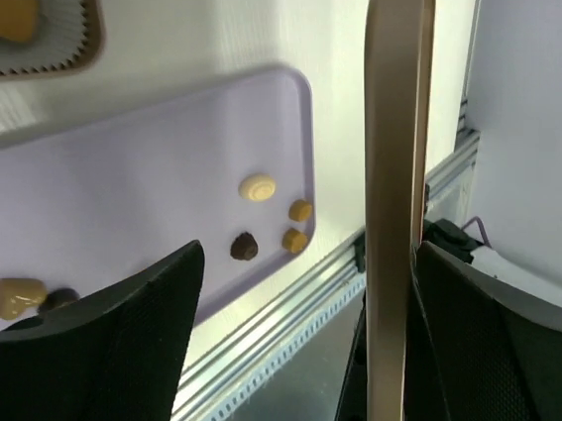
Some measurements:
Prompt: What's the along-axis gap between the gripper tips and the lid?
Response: 1.4 centimeters

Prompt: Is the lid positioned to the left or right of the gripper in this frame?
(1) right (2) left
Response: 1

